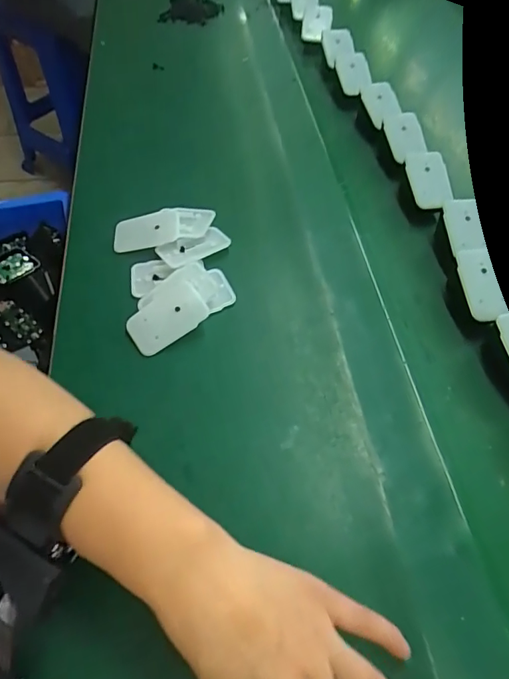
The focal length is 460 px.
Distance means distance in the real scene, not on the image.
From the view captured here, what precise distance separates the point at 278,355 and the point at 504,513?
0.200 metres

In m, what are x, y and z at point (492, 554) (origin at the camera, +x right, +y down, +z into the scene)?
(0.159, 0.144, 0.309)

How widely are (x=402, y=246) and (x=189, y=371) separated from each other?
0.825 ft

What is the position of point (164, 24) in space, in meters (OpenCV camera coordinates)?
(-0.133, -0.466, 0.684)

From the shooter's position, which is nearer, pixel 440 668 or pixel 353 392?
pixel 440 668

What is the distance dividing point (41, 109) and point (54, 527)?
1.438m

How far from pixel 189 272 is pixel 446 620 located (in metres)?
0.324

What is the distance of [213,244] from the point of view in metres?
0.448

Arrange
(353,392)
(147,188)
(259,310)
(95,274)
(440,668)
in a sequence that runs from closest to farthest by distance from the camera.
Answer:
(440,668) < (353,392) < (259,310) < (95,274) < (147,188)

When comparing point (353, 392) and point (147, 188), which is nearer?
point (353, 392)

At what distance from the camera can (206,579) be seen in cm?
23.7

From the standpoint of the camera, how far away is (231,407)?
0.367 metres

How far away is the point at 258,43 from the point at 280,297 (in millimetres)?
467

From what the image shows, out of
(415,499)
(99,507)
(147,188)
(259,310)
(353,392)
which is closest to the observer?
(99,507)

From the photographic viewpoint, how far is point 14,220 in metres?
0.659

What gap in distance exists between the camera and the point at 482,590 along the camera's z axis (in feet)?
0.975

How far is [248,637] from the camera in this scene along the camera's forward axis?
230mm

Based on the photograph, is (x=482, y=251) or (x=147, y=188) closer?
(x=482, y=251)

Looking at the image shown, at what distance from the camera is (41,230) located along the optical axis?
2.214 ft

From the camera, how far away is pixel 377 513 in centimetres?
32.4

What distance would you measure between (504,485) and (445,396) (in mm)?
75

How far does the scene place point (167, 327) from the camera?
39.6 centimetres

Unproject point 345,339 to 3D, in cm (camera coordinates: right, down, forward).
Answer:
(7.8, 0.0, 40.0)
